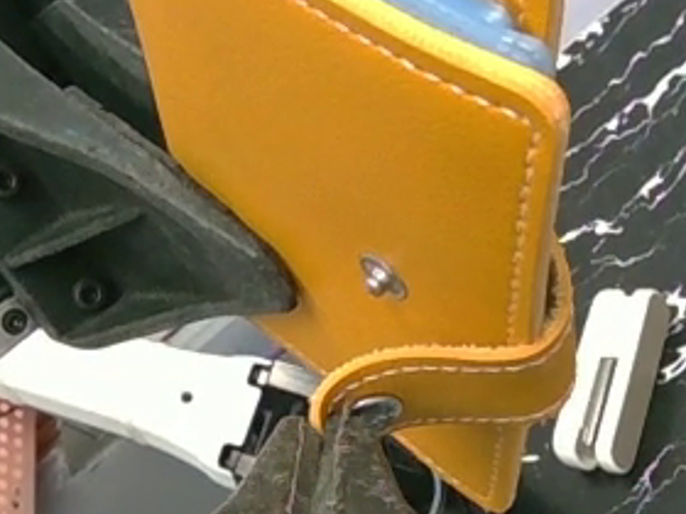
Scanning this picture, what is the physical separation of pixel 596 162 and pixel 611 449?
0.220 m

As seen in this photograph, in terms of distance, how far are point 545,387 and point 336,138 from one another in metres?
0.043

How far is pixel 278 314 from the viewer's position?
193 millimetres

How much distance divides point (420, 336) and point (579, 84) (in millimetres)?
620

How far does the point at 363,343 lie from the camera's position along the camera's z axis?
175 mm

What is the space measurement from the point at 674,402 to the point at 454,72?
1.613ft

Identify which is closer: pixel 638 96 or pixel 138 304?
pixel 138 304

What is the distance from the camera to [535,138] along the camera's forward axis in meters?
0.116

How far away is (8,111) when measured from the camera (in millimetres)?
194

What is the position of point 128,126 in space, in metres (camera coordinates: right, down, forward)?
(-0.038, -0.023, 0.191)

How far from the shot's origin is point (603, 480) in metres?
0.573

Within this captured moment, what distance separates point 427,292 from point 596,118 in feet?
1.961

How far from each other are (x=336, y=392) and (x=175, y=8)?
57mm

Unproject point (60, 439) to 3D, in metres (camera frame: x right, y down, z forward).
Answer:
(-0.255, 0.166, 0.962)

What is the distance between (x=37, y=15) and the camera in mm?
217

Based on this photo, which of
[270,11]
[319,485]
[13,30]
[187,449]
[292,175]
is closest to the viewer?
[319,485]

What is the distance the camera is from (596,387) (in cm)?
57.1

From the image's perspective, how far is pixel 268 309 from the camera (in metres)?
0.182

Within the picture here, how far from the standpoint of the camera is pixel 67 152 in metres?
0.190

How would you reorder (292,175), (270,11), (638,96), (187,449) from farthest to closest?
(638,96) → (187,449) → (292,175) → (270,11)

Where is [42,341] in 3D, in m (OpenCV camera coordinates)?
(-0.160, 0.046, 0.570)

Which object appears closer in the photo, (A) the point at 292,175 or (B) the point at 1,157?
(A) the point at 292,175

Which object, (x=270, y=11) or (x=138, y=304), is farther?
(x=138, y=304)
